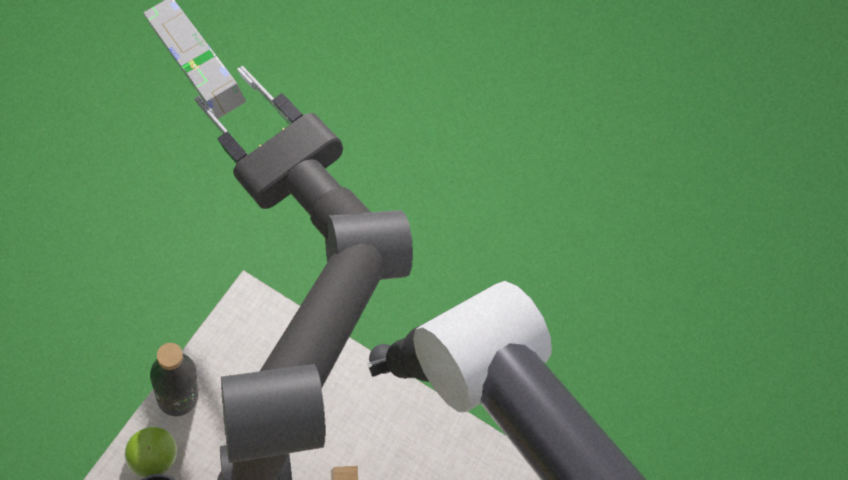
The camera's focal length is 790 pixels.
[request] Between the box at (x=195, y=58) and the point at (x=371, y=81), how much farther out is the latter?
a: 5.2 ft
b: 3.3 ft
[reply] a
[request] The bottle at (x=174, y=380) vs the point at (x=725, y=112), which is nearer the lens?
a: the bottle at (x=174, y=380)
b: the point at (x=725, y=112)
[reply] a
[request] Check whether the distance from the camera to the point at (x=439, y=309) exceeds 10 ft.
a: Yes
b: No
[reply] b
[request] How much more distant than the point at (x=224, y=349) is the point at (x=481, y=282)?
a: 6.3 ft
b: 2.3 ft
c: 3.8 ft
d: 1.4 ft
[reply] c
